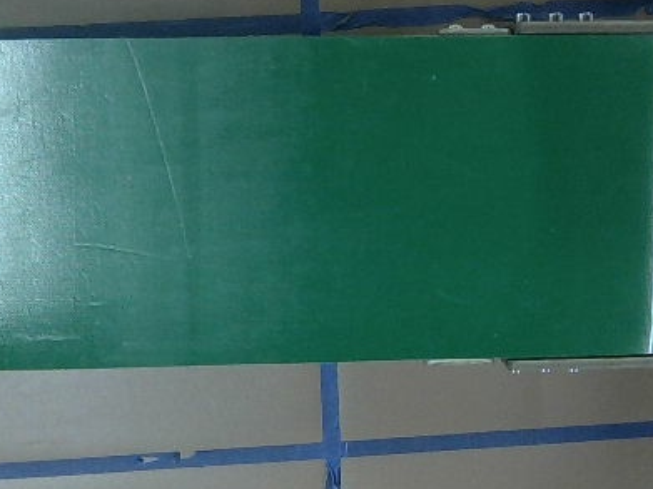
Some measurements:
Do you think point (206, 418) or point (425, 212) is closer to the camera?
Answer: point (425, 212)
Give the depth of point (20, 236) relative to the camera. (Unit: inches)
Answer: 14.1
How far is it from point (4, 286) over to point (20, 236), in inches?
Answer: 1.0
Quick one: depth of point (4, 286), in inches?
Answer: 14.2
